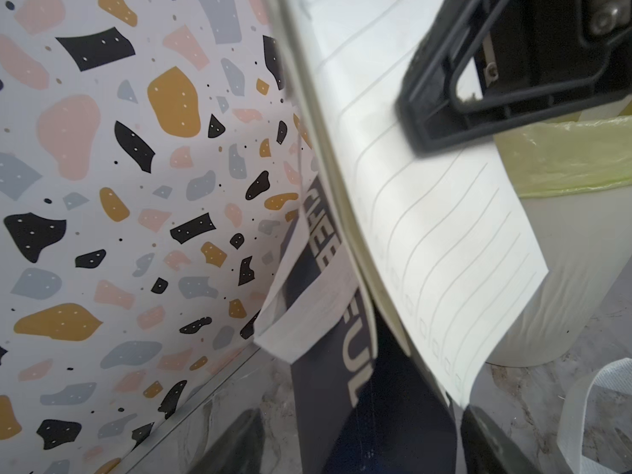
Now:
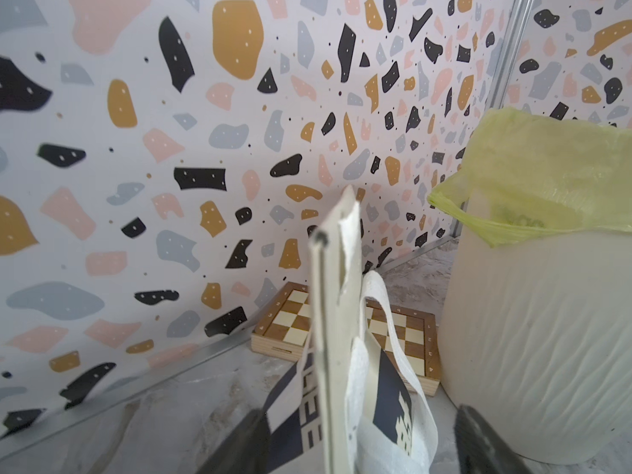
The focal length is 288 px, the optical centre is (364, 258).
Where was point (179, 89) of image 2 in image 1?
[148, 170]
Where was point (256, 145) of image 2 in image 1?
[225, 182]
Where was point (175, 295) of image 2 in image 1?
[209, 319]
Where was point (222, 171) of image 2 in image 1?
[206, 215]
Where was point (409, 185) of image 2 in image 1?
hidden
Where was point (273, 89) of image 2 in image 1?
[221, 129]
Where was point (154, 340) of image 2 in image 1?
[206, 355]
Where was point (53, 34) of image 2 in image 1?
[48, 180]
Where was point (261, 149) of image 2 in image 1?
[230, 183]
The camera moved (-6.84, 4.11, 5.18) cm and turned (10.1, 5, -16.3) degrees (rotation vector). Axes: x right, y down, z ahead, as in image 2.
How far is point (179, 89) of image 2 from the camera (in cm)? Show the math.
In image 1: (148, 170)
Lens distortion: small, but non-square pixels can throw off triangulation
Depth by eye ≈ 25.6 cm
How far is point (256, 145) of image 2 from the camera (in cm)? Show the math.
In image 1: (225, 182)
Lens distortion: small, but non-square pixels can throw off triangulation
Depth by eye ≈ 33.4 cm
